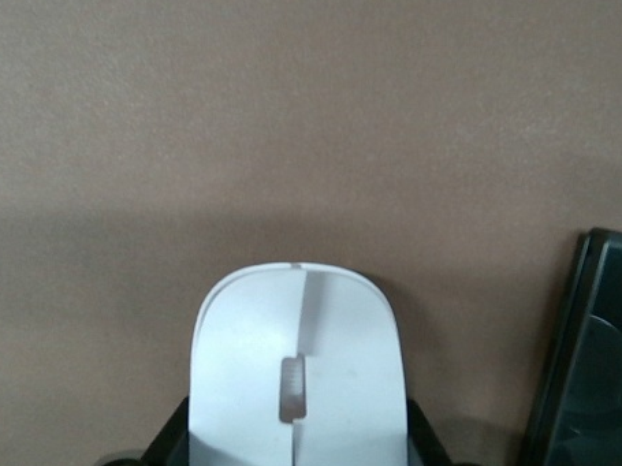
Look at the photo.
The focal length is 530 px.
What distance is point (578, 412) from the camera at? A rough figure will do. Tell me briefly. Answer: The camera sees point (578, 412) at a depth of 13 centimeters.
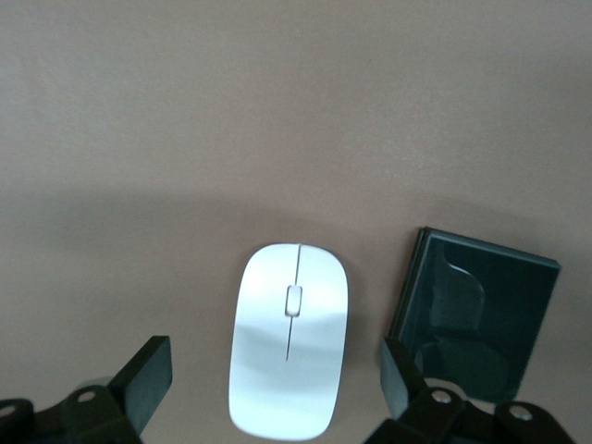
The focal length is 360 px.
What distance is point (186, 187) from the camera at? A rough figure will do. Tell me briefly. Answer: The camera sees point (186, 187) at a depth of 19 centimeters.
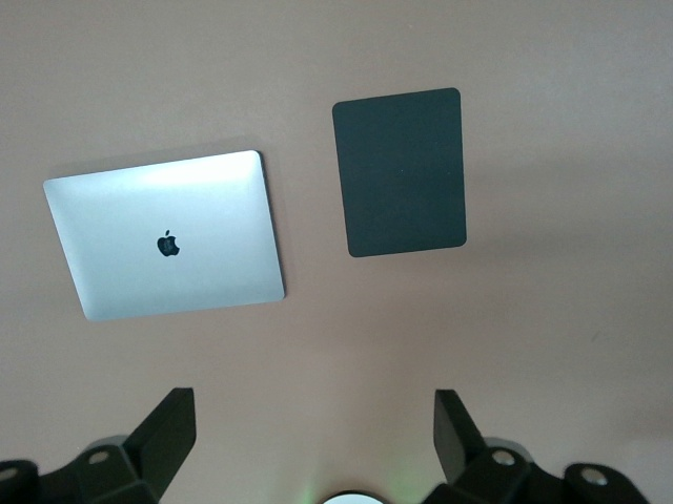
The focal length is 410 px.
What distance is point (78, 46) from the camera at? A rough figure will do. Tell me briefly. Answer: The camera sees point (78, 46) at a depth of 51 centimeters.
